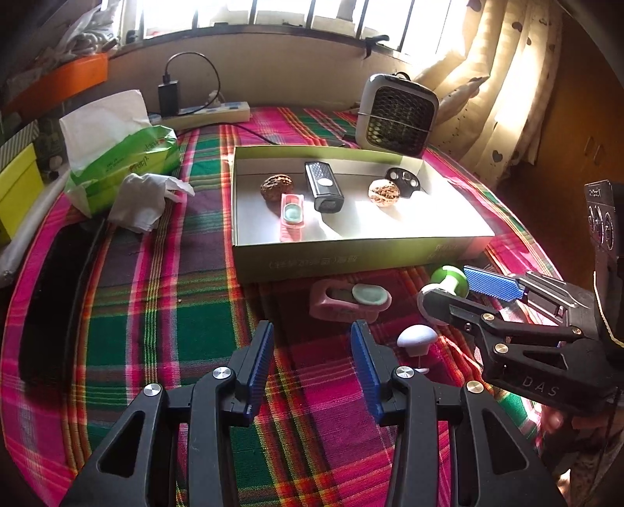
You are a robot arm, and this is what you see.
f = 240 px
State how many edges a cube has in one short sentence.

A cube has twelve edges.

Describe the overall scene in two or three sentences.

A table covered with a colorful plaid cloth stands by a bright, barred window with a pale patterned curtain. A shallow open box on the table holds several small items, including two walnut-like objects, with a pack of tissues and a power strip nearby. Black gripper jaws with blue pads reach in from the bottom, and another black gripper at the right holds a green and white object.

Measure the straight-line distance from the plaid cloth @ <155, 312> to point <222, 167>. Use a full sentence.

Taking depth into account, the plaid cloth @ <155, 312> and point <222, 167> are 7.2 in apart.

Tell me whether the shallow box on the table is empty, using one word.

No

